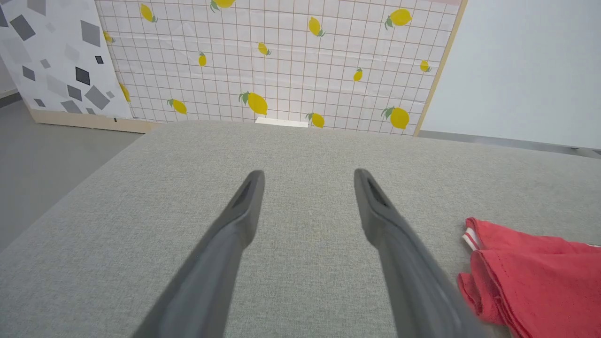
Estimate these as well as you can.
Q1. The surface at x=90, y=139 further away than the lemon wall @ x=282, y=70?
A1. yes

Q2. Could you estimate how far the surface at x=77, y=246 is from the camera (cm)?
A2. 22.4

Q3. Camera-wise, the surface at x=533, y=49 or the surface at x=517, y=197, which is closer?
A3. surface at x=517, y=197

Q4. depth from camera for the surface at x=72, y=276
(in cm)
A4. 19.9

Q5. Does the surface at x=303, y=137 sit beyond the 100 centimetres mark from the camera?
A5. no

Q6. How far does the camera sit from the surface at x=366, y=198 (cm)?
A6. 9.5

